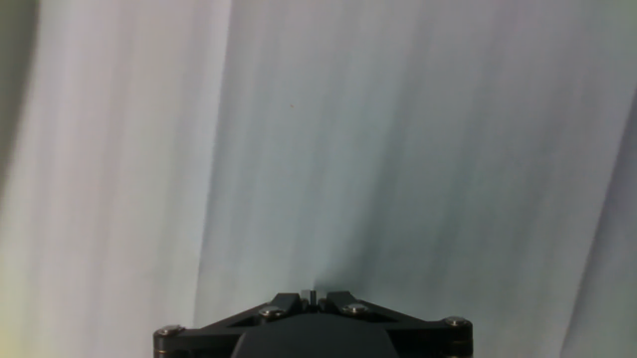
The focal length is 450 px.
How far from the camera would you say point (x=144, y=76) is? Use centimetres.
Roughly 25.4 centimetres.
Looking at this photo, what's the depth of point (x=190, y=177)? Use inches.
Roughly 10.3 inches.
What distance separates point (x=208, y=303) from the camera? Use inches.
Roughly 10.8 inches.
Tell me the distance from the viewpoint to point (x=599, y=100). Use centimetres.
Roughly 24.2 centimetres.
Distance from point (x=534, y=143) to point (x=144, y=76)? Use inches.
Roughly 8.6 inches.
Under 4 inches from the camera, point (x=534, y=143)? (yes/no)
No.
